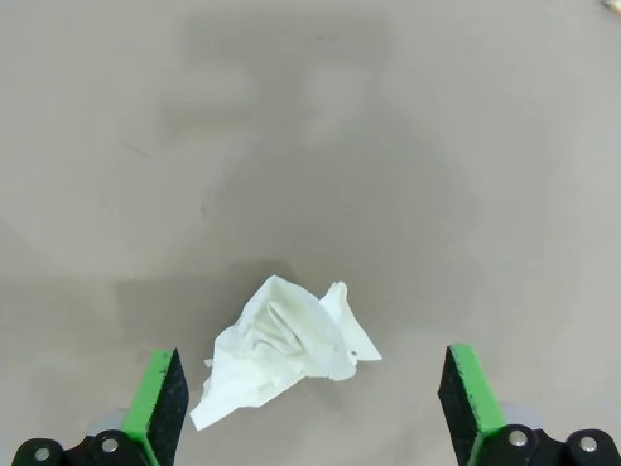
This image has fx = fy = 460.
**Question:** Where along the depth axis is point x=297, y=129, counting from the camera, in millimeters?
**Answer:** Approx. 173 mm

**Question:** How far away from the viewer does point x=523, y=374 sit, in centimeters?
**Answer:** Approx. 21.2 cm

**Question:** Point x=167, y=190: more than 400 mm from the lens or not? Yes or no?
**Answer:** No

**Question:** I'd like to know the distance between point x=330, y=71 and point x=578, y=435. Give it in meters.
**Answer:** Approx. 0.147 m

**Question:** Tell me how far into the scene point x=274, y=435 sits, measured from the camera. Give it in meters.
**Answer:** Approx. 0.208 m

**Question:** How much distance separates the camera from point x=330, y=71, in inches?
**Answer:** Approx. 6.6 in

